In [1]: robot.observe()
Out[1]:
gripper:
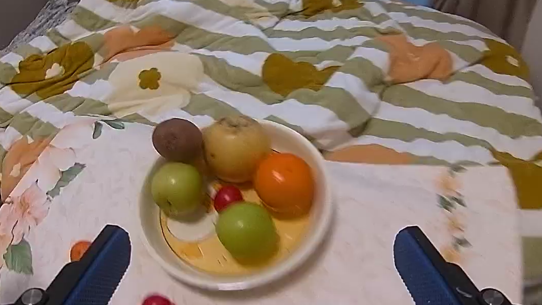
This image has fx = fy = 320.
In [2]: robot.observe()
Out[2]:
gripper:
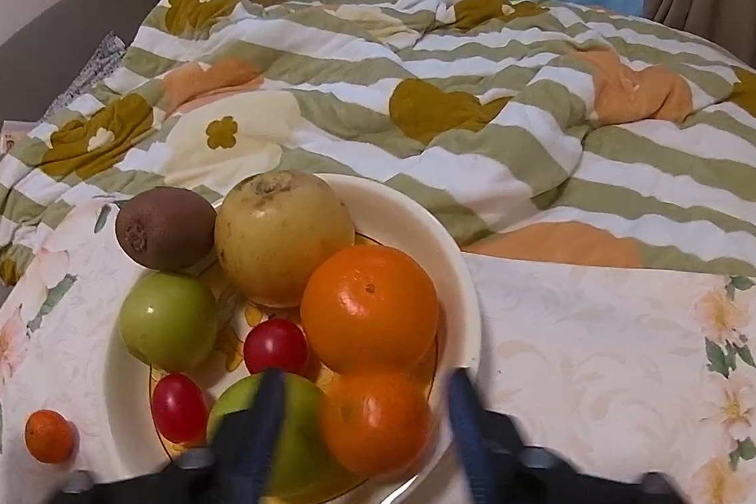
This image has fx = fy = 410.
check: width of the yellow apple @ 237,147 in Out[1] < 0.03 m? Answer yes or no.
no

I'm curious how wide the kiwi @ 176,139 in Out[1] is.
0.051 m

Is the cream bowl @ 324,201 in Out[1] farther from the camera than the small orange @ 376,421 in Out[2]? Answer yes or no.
yes

